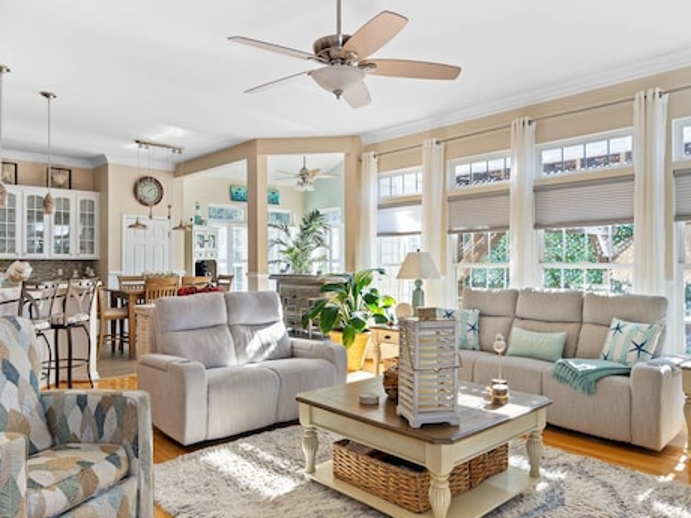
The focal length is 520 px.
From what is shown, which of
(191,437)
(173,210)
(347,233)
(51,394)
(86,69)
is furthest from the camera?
(173,210)

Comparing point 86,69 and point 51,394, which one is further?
point 86,69

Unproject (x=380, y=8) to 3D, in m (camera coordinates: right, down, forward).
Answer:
(0.23, -1.64, 3.44)

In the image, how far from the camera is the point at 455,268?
19.4ft

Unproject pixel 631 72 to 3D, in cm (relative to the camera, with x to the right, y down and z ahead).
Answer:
(242, -158, 455)

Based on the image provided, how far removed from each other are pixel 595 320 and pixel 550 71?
2.18 metres

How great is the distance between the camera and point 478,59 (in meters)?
4.36

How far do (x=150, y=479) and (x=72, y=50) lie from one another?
11.2 feet

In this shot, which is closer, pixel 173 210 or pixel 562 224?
pixel 562 224

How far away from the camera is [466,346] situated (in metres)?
4.70

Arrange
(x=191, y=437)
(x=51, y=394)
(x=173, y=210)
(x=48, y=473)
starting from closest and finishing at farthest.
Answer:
1. (x=48, y=473)
2. (x=51, y=394)
3. (x=191, y=437)
4. (x=173, y=210)

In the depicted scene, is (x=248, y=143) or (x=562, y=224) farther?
(x=248, y=143)

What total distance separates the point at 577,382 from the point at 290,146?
4.58 meters

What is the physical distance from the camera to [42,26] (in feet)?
11.7

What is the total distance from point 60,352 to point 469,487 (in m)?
4.36

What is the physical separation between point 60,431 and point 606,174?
4.62m

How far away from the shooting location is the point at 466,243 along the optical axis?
586 cm

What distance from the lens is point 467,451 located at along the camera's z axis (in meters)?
2.29

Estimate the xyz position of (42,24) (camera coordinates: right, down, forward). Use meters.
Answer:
(-2.11, -1.63, 3.54)

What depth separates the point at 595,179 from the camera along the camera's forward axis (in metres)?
4.79

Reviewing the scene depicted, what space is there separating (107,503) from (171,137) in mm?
5724

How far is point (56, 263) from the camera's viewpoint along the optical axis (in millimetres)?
7888

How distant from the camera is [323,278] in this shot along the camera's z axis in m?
6.36
